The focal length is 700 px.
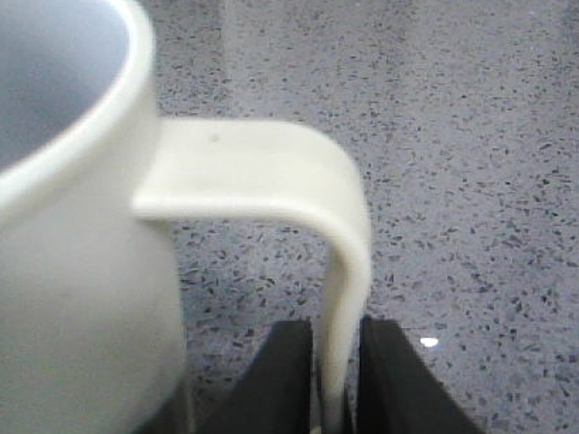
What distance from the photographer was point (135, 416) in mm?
95

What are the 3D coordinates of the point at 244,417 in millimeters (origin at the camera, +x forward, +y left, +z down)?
(88, 6, 25)

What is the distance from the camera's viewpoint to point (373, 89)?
0.888 feet

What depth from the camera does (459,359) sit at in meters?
0.166

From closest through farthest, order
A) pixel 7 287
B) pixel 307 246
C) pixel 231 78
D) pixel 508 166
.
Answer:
pixel 7 287 < pixel 307 246 < pixel 508 166 < pixel 231 78

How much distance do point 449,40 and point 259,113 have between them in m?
0.103

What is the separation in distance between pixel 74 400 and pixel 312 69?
0.726 feet

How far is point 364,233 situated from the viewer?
0.275ft

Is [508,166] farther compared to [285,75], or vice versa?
[285,75]

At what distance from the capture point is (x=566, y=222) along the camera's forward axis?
0.205 metres

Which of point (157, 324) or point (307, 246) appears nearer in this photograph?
point (157, 324)

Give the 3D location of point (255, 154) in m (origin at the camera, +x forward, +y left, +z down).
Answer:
(0.082, 0.004, -0.007)

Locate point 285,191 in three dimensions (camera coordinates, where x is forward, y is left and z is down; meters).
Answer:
(0.078, 0.000, -0.003)

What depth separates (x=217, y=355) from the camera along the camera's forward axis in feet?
0.557

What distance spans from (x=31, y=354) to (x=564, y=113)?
0.745 ft

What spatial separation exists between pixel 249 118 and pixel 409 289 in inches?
3.99

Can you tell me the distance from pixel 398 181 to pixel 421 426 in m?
0.147

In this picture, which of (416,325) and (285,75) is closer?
(416,325)

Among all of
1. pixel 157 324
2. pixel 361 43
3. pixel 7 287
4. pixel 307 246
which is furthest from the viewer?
pixel 361 43

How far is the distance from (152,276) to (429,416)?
3.7 centimetres

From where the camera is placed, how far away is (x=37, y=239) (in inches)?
2.61

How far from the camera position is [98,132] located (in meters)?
0.069

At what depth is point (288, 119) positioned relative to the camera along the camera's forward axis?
0.835 ft
